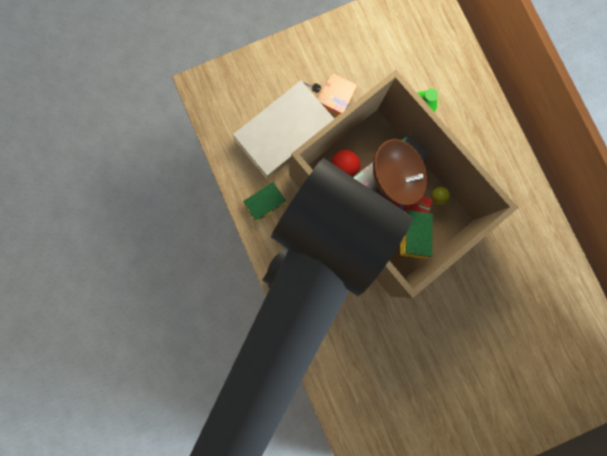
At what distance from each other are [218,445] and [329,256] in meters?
0.272

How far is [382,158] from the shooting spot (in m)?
1.260

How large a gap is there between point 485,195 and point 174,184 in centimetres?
119.8

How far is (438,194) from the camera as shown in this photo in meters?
1.327

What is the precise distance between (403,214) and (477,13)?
3.595 feet

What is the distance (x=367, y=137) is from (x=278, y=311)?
89.5cm

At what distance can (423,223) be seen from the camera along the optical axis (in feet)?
4.148

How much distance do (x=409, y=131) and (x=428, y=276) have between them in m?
0.386

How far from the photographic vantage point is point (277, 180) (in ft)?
4.555

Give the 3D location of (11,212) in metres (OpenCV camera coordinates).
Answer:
(-1.098, -0.060, 1.991)

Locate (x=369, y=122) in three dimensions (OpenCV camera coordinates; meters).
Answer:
(0.170, -0.273, 1.415)

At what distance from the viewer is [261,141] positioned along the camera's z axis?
1.339 meters

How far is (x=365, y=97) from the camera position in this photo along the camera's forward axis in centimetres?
119.6

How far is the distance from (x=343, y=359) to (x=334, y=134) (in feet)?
1.800

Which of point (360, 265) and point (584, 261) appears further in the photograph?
point (584, 261)

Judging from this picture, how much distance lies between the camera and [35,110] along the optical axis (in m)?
2.039

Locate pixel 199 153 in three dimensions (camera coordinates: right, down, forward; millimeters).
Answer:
(-397, -287, 2052)

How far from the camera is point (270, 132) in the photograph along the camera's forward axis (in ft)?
4.406

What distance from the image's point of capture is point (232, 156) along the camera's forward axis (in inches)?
54.71
